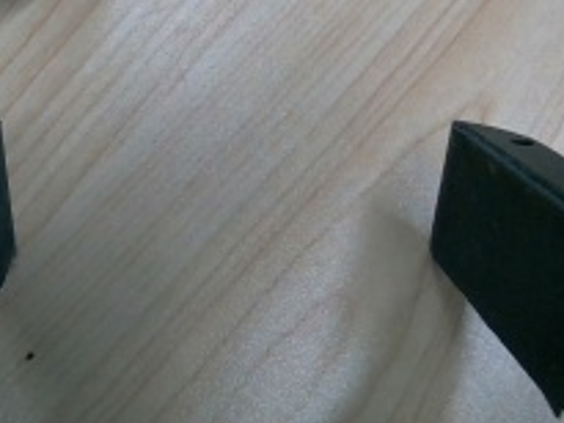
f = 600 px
How far does the surface at (215, 330) lie from the point of view of this shot? In centimetres, please. No need to be exact. Digits only.
10
How far does the surface at (394, 289) lie from the point of view of this shot? In centimetres, please. No need to be exact. Digits only.
11
How far does the surface at (328, 28) lie from the point of view of this shot? In centimetres, please. No need to be exact. Digits only.
12
